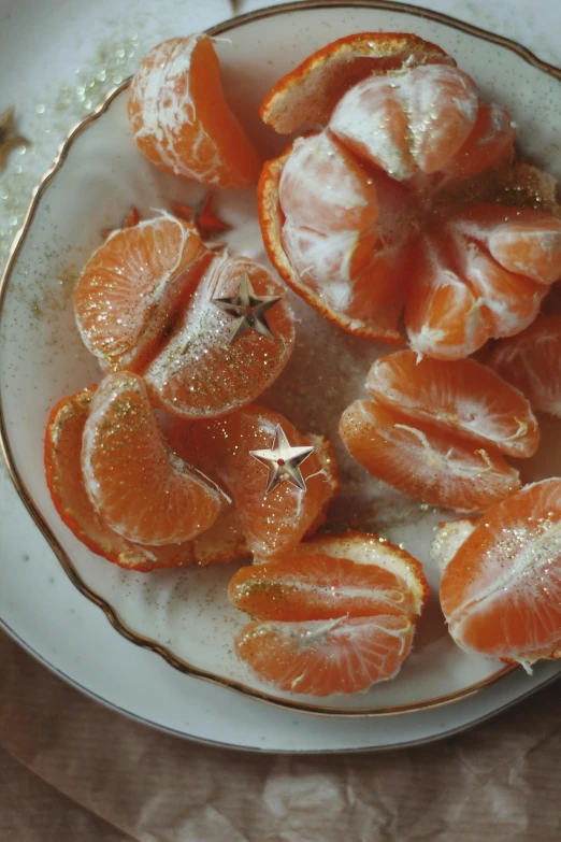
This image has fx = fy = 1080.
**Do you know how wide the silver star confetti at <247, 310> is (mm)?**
Approx. 16 mm

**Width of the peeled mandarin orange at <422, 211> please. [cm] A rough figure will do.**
Approx. 8 cm

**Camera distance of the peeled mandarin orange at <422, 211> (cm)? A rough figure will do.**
Approx. 27 cm

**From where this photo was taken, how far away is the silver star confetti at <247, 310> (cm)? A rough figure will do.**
Approx. 26 cm

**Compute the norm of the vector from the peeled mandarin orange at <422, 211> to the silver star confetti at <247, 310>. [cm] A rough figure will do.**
Approx. 5 cm

